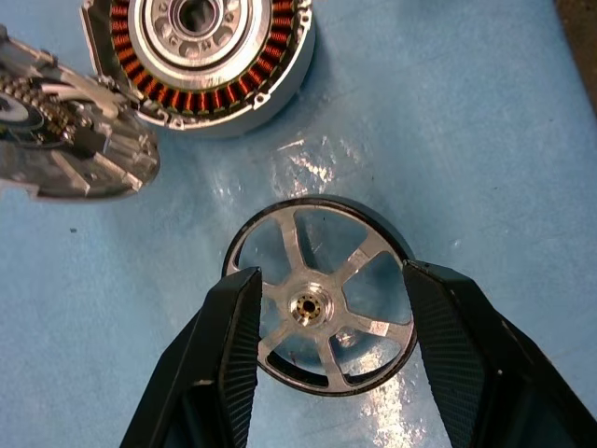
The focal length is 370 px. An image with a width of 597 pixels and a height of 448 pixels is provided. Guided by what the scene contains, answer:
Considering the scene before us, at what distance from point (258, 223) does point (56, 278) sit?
0.12m

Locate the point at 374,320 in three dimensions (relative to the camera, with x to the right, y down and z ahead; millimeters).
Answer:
(30, 38, 147)

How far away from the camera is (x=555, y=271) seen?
0.17 m

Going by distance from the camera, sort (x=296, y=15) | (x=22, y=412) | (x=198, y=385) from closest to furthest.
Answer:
1. (x=198, y=385)
2. (x=296, y=15)
3. (x=22, y=412)

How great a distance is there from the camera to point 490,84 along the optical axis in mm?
161

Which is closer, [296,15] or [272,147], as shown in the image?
[296,15]

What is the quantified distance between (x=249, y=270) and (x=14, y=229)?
0.530ft

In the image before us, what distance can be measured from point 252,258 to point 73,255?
0.312 feet

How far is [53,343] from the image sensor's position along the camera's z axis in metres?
0.20

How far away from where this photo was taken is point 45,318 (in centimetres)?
19.4

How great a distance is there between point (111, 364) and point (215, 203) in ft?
0.34

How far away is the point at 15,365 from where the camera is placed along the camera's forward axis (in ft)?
0.65

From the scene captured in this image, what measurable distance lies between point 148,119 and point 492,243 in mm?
158

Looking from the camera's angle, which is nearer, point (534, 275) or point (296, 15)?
point (296, 15)

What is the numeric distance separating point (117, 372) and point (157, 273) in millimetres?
62

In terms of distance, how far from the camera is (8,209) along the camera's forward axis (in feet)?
0.62

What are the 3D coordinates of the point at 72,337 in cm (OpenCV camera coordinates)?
(-12.1, 5.9, 19.4)

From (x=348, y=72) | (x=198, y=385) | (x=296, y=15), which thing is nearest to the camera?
(x=198, y=385)

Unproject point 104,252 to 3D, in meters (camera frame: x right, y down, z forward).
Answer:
(-0.099, 0.013, 0.187)

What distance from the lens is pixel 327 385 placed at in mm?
152

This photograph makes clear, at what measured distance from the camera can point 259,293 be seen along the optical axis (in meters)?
0.10

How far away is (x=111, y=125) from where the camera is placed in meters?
0.13

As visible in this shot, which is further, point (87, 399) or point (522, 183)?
point (87, 399)
